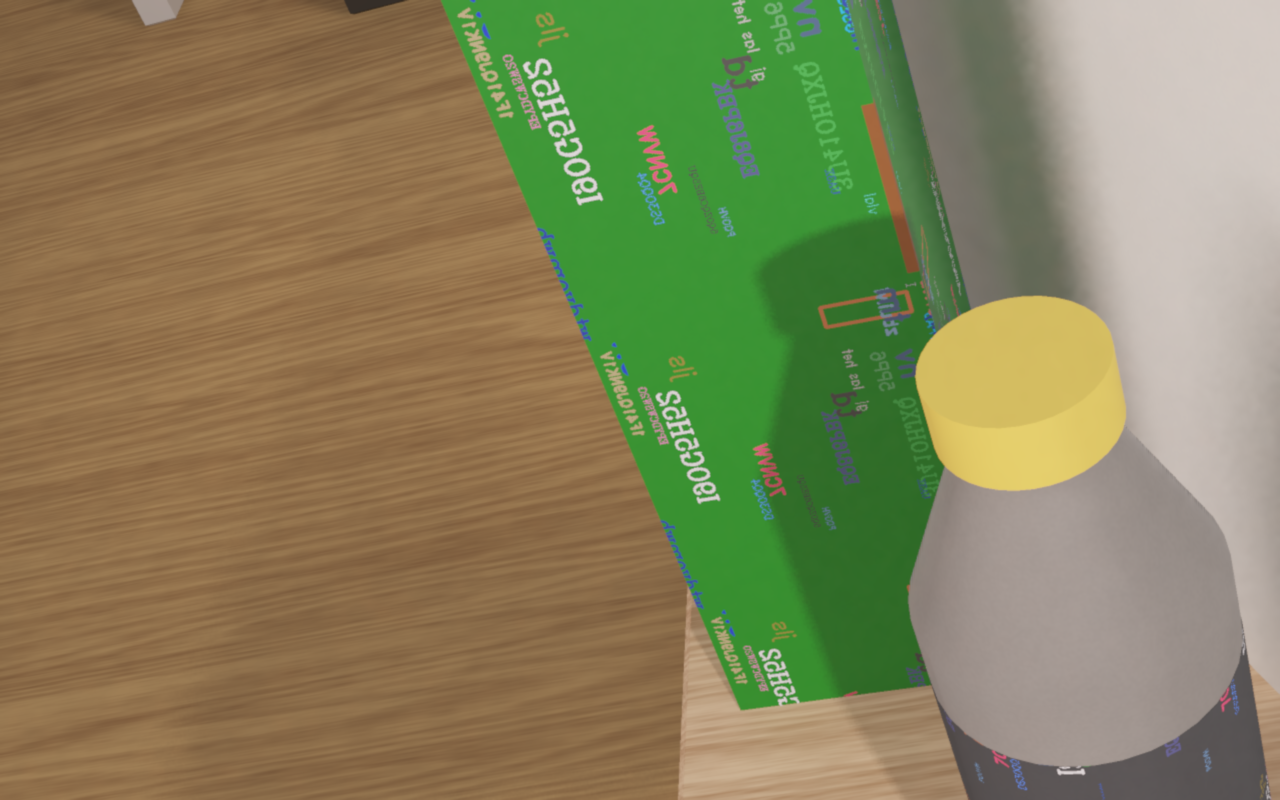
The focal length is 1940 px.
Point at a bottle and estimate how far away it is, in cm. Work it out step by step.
Location: (1072, 579)
Edge pixels: (910, 586), (1224, 535)
Apparent size = √((1224 - 910)² + (586 - 535)²) = 318 px
True size ≈ 5.2 cm
Depth = focal length × true size / apparent size = 1940 × 5.2 / 318 = 31.7 cm
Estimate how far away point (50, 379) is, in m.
2.042
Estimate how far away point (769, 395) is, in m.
0.406
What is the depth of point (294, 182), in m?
2.197
